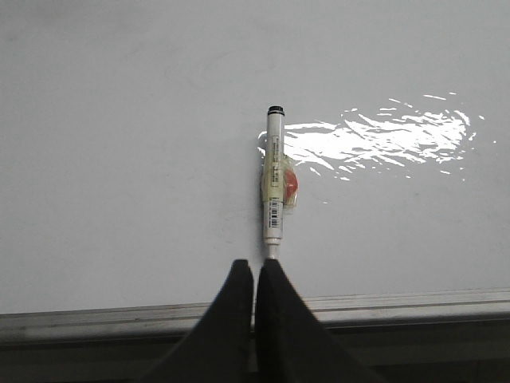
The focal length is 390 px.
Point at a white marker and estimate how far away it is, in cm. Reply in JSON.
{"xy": [273, 189], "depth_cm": 30.5}
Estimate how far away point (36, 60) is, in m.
0.38
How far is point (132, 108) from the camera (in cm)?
35.9
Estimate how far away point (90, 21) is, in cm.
39.5
